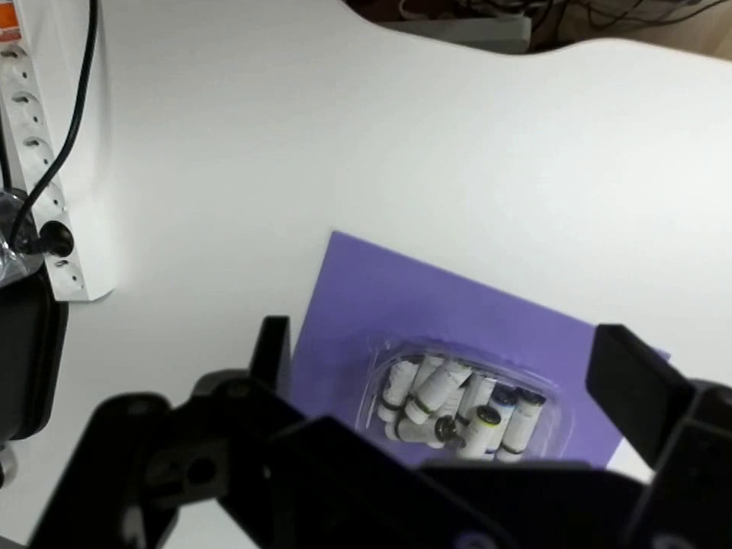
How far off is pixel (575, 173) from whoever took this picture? 48.0 centimeters.
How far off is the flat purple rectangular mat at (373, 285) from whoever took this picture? 54.7 centimeters.
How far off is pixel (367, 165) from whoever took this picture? 50.9 centimeters.
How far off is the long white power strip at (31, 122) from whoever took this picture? 53.8 centimeters.
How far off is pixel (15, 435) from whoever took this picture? 64.9 centimeters.
